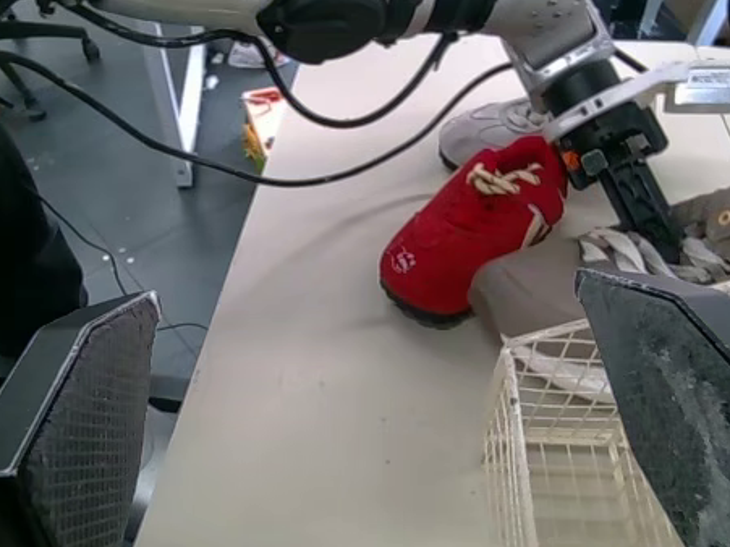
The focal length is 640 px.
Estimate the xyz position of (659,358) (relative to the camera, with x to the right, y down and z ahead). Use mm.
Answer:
(38, 11, 82)

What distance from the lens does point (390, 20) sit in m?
0.348

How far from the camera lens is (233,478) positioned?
335mm

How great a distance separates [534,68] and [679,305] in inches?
14.18

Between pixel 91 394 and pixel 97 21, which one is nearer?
pixel 91 394

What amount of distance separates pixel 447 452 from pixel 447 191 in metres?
0.174

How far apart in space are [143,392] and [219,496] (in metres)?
0.256

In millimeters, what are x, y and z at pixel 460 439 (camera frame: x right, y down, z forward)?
(54, 93, 355)

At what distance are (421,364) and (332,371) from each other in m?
0.054

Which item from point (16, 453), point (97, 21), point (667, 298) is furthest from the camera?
point (97, 21)

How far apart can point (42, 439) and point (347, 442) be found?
0.984 ft

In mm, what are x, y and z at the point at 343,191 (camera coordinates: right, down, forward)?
(-16, -63, 489)

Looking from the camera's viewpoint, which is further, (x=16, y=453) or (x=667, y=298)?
(x=667, y=298)

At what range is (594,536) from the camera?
32.2 cm

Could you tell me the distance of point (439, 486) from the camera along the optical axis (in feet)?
1.103

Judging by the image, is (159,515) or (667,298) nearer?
(667,298)

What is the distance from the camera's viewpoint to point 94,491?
0.240ft

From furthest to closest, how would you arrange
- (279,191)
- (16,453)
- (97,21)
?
(279,191)
(97,21)
(16,453)

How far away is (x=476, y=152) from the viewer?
484 mm

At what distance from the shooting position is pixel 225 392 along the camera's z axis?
1.214 ft

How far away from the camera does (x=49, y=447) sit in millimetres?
64

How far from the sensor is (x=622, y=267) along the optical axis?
0.360m

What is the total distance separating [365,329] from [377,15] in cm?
18.6
